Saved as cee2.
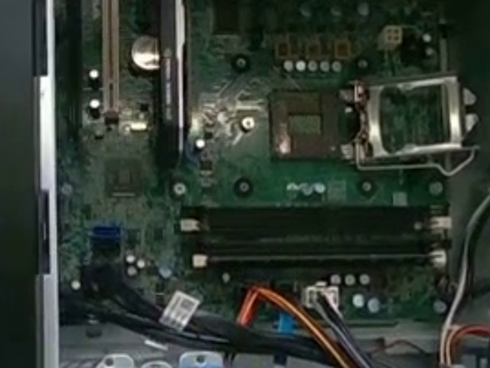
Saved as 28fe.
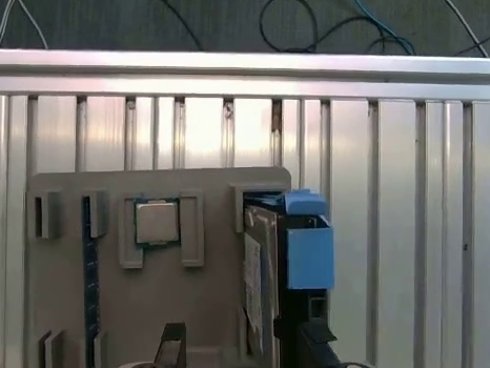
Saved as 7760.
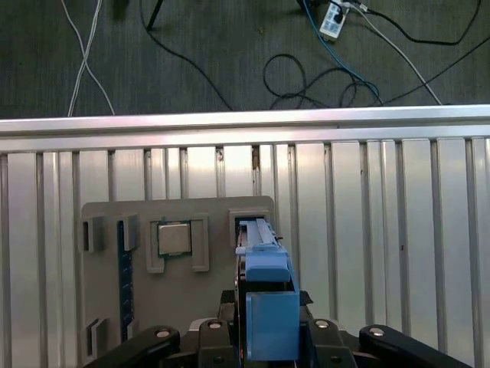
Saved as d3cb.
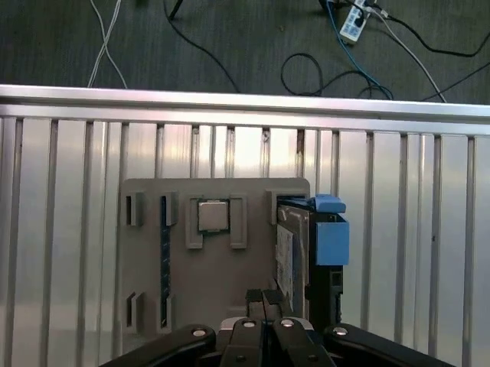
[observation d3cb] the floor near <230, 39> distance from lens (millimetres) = 1191
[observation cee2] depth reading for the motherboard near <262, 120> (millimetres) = 449
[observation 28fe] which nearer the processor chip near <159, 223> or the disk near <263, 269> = disk
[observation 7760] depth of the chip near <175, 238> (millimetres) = 316
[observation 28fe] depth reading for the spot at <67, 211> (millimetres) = 318
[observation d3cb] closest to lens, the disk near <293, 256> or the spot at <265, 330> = spot at <265, 330>
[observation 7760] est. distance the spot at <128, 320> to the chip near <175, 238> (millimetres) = 96
